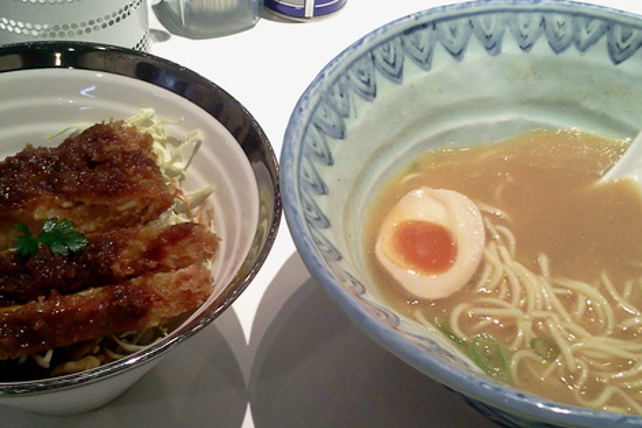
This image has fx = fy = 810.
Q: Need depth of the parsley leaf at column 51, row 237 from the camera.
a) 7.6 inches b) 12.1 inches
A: b)
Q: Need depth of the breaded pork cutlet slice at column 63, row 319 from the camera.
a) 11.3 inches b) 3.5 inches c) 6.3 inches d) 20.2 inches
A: a)
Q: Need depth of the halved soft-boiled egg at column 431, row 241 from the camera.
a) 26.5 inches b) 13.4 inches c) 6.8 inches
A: b)
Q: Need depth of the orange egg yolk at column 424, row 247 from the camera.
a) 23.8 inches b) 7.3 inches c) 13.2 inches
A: c)
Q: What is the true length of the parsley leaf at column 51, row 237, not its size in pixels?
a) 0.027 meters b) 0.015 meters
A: a)
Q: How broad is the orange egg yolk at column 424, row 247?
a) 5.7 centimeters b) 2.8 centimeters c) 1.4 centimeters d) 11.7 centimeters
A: b)
